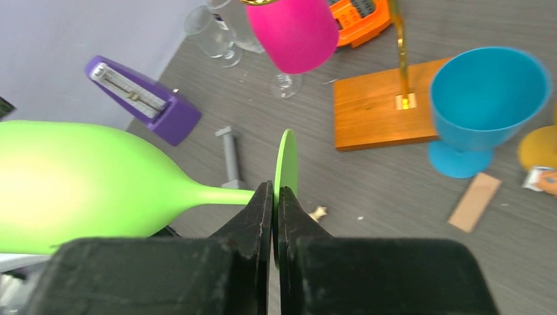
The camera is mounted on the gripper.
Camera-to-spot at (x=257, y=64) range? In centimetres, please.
around 59.6 cm
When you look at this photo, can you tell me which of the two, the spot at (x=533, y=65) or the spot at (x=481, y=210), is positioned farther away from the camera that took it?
the spot at (x=481, y=210)
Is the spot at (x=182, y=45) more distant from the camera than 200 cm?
nope
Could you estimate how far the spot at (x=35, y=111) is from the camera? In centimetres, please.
around 61.8 cm
